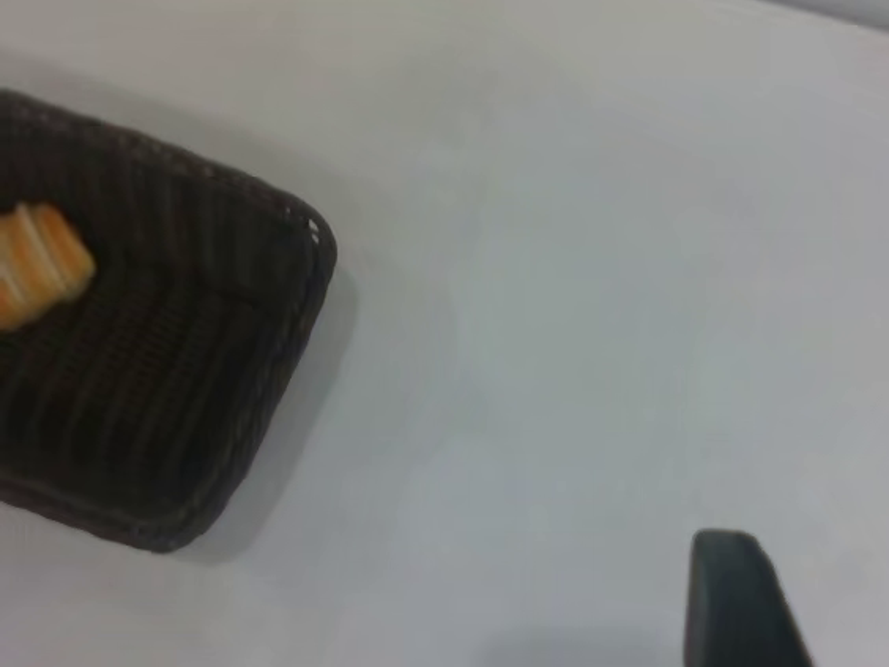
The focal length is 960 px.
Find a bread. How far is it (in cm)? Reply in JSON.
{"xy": [40, 257], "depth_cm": 53.4}
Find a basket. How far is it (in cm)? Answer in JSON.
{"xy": [172, 371], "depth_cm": 56.2}
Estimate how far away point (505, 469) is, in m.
0.572
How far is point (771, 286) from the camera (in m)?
0.615
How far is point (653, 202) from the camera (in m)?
0.624
